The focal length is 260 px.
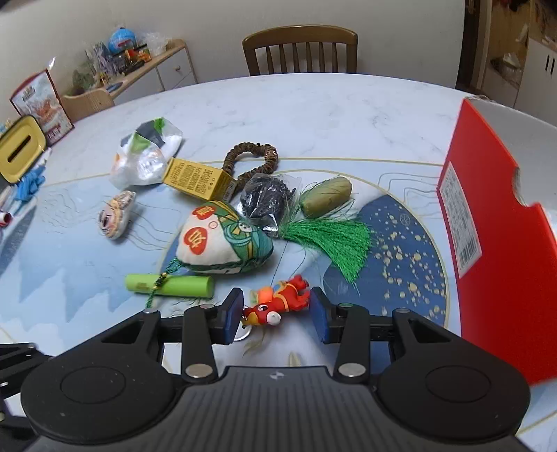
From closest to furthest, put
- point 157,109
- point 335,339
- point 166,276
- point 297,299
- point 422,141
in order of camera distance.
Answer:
point 335,339
point 297,299
point 166,276
point 422,141
point 157,109

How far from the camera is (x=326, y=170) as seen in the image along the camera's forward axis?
10.60 inches

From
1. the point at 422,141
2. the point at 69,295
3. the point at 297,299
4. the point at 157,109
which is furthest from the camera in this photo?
the point at 157,109

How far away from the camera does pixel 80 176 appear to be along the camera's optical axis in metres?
0.360

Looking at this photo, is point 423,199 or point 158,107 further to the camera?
point 158,107

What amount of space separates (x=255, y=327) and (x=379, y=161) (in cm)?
21.6

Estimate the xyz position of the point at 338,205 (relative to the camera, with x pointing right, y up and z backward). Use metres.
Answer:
(0.057, 0.024, -0.233)

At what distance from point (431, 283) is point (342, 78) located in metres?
0.416

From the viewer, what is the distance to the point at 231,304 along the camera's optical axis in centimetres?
10.9

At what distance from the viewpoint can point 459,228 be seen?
0.177 metres

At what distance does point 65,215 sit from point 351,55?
1.029 meters

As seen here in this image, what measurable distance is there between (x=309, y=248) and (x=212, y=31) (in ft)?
3.805

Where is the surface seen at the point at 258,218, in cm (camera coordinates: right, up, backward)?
(-1.4, 1.1, -21.1)

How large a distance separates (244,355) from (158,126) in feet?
1.027

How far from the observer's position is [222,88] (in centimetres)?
46.2

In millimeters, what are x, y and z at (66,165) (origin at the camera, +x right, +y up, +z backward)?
(-448, 142, -408)

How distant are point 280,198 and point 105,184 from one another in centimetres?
28.1

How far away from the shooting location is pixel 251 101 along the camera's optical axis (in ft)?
1.313

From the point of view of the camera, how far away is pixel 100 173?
13.66 inches

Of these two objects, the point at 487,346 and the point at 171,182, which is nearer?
the point at 487,346

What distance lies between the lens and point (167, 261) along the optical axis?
22.4cm

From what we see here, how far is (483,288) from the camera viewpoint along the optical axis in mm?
130

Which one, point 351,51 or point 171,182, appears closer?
point 171,182
